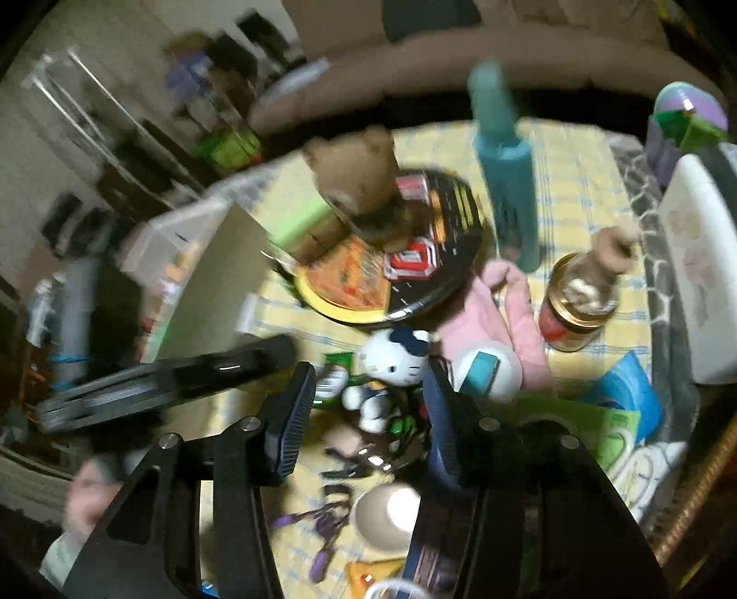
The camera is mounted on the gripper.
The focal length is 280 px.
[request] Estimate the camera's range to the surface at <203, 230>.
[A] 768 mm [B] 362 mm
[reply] B
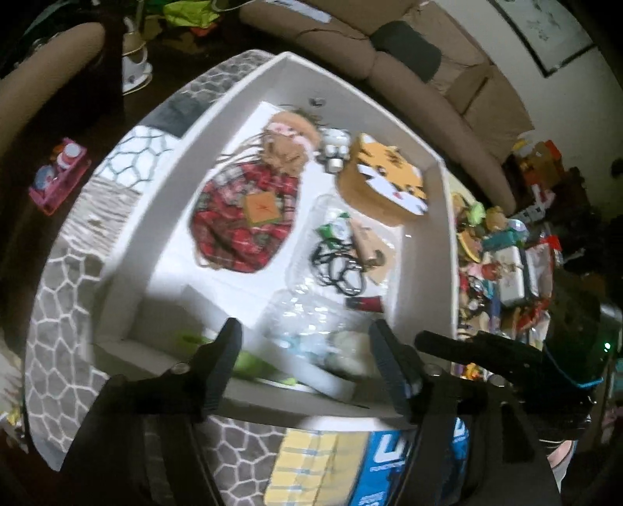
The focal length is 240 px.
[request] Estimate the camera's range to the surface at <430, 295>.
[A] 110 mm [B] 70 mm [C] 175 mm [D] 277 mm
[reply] D
